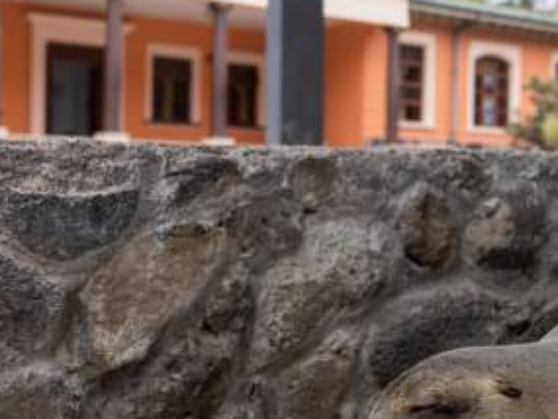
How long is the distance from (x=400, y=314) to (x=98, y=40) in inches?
618

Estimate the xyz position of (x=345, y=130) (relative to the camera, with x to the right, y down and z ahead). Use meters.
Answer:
(1.30, -1.54, 18.98)

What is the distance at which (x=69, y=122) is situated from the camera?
17.8 meters

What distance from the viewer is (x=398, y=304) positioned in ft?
7.35

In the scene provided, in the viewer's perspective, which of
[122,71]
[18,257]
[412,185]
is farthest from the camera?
[122,71]

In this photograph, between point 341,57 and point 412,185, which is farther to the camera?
point 341,57

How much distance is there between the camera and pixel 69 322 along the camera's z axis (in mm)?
1804

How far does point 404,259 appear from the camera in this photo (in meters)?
2.24

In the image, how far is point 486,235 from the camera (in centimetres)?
236

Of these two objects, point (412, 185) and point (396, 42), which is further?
point (396, 42)

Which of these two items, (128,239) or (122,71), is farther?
(122,71)

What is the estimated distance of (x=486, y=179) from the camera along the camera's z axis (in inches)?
92.8

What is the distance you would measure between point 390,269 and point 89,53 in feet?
52.3

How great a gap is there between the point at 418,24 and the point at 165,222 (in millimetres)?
17390

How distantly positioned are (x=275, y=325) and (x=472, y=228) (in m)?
0.59

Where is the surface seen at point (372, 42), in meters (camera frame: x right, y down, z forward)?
(1.77, -3.15, 18.33)

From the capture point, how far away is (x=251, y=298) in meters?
2.02

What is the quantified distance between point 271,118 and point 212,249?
1240mm

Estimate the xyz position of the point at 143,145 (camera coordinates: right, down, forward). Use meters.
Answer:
(-0.26, -0.12, 1.86)

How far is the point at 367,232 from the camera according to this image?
2.18 m

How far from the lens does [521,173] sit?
2.40m

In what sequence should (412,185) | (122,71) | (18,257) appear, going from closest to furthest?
(18,257)
(412,185)
(122,71)

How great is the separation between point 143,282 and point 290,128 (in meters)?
1.36
